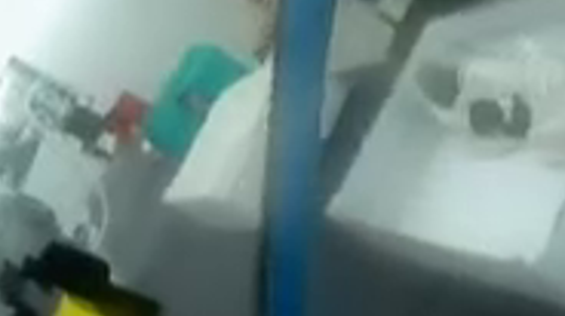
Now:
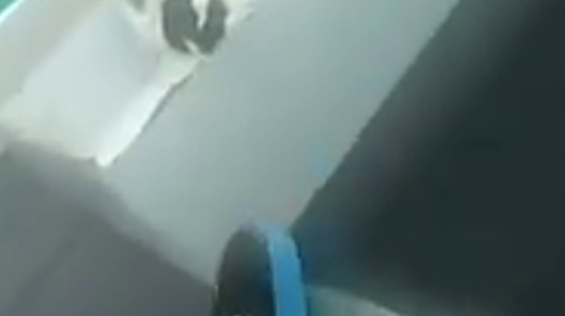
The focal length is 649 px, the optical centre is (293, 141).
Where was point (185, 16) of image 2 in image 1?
[492, 114]
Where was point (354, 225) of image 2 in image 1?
out of view
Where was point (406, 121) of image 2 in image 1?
out of view
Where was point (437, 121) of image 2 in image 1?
out of view
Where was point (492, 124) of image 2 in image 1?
out of view
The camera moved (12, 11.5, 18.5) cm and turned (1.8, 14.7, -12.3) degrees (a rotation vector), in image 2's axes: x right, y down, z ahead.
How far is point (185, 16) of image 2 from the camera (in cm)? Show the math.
Match in image 1: (492, 114)
Lens distortion: too large to triangulate
Estimated depth ≈ 49.2 cm
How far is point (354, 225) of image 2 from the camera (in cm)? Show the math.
Match in image 1: out of view, so can't triangulate
Estimated depth ≈ 30.8 cm
